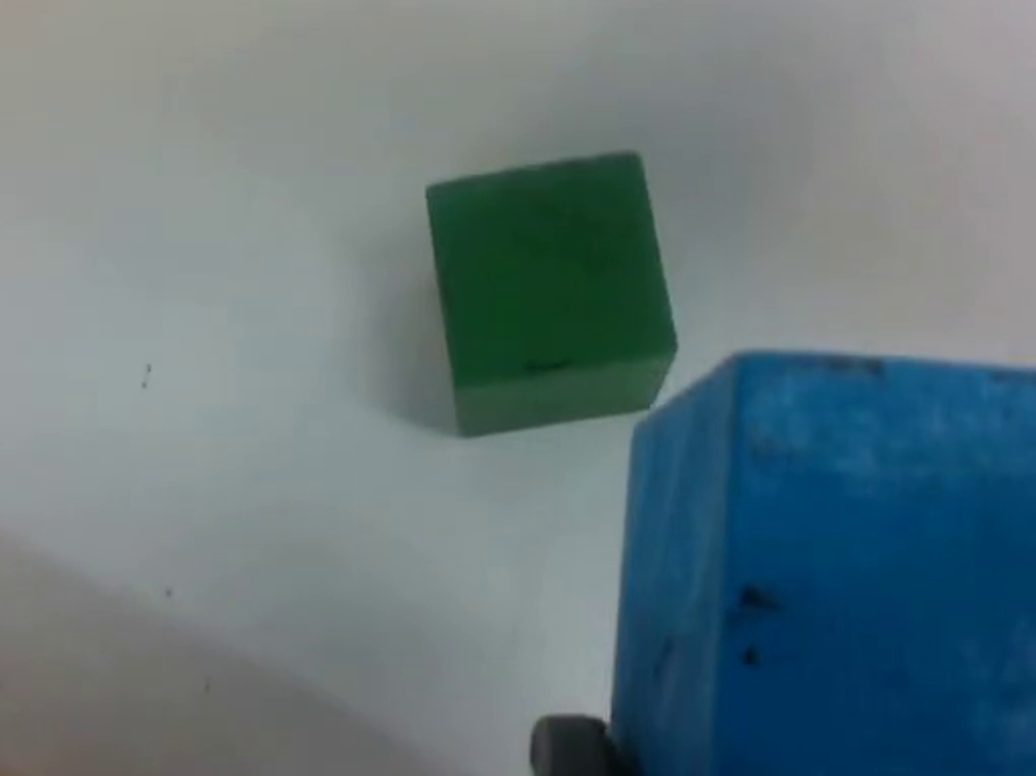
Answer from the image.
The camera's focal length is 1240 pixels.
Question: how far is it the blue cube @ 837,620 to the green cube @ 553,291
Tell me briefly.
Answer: Roughly 19.5 cm in a straight line.

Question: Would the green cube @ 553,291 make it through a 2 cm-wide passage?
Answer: no

